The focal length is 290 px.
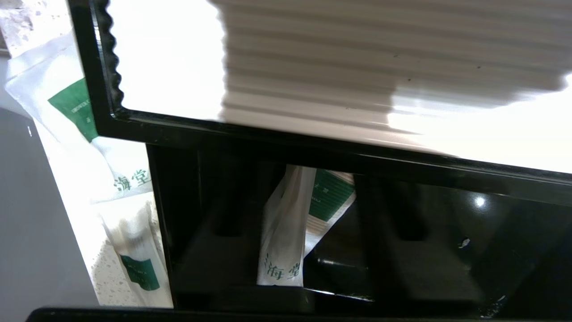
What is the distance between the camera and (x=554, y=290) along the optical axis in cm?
16.1

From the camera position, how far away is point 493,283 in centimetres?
17.9

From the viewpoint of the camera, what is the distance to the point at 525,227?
6.35 inches

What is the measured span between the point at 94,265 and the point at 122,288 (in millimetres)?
28

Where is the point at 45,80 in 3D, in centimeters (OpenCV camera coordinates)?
(-12.5, -4.4, 15.0)

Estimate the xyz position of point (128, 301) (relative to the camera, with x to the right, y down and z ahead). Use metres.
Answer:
(-0.127, 0.109, 0.233)

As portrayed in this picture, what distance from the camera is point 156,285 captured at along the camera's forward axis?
21.5 centimetres

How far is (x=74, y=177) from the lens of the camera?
0.184 metres

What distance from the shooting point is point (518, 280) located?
0.175 meters

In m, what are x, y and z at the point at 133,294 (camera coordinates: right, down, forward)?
(-0.119, 0.100, 0.225)

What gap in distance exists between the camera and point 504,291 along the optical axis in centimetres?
18.0

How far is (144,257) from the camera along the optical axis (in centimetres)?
20.1

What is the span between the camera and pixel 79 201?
196 mm
